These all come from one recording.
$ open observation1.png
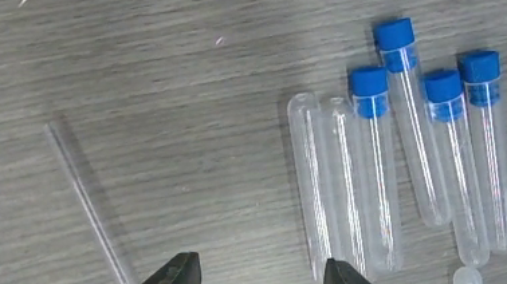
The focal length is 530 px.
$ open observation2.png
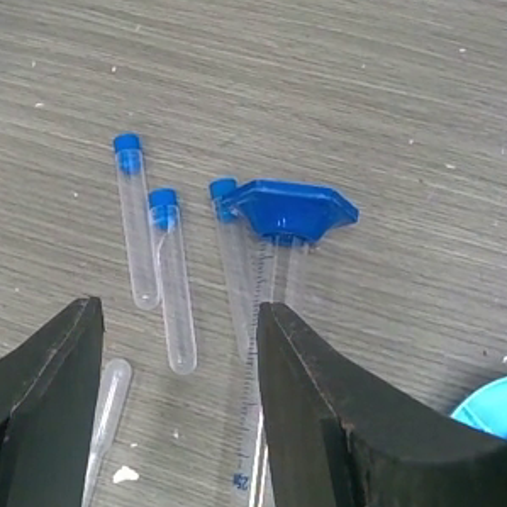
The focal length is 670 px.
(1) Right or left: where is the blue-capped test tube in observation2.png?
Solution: left
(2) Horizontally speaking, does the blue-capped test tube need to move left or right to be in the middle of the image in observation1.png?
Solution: left
